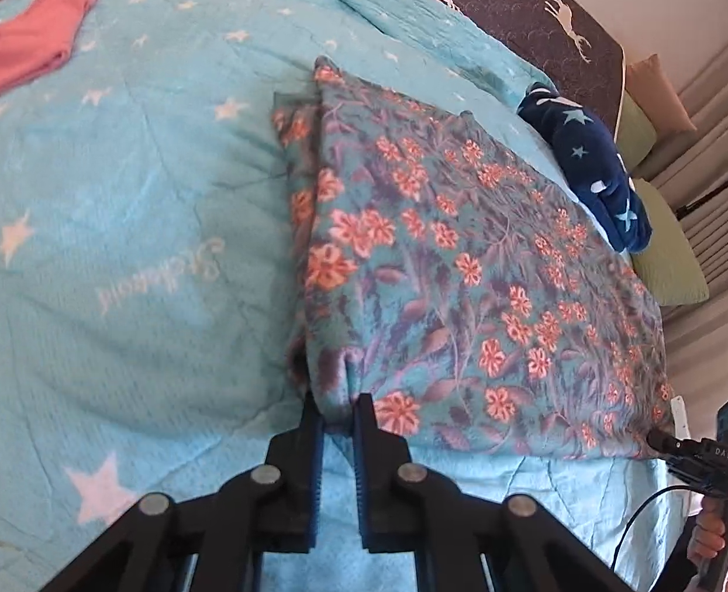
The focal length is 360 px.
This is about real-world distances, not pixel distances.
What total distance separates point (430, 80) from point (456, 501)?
43.2cm

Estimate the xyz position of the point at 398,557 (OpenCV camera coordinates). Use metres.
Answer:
(0.015, 0.097, 0.109)

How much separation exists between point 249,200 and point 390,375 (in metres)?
0.101

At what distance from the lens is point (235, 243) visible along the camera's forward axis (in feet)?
0.475

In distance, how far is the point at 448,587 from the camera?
4.5 centimetres

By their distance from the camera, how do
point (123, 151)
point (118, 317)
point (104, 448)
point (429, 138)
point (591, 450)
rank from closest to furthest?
point (104, 448) < point (118, 317) < point (123, 151) < point (591, 450) < point (429, 138)

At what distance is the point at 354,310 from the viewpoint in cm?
12.4

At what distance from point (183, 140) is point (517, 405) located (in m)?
0.218

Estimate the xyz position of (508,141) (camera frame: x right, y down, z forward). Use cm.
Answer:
(17.8, -18.9, 38.8)

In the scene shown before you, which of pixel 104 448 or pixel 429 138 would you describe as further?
pixel 429 138

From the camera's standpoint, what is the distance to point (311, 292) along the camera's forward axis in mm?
126

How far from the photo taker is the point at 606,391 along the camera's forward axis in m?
0.220

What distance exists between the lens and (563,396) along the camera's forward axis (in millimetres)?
187

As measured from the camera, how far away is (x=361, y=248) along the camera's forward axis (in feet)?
0.477

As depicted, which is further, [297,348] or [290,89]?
[290,89]

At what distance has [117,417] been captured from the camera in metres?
0.091

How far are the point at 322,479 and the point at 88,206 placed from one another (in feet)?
0.499

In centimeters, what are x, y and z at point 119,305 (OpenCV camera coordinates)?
(-8.9, 0.2, 11.0)

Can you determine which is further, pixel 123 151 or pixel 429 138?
pixel 429 138

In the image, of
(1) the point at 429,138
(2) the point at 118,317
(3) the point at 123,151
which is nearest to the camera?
(2) the point at 118,317

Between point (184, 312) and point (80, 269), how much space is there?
5.0 centimetres

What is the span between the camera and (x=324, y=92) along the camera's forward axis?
0.669 ft

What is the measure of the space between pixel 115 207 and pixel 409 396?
0.149 meters
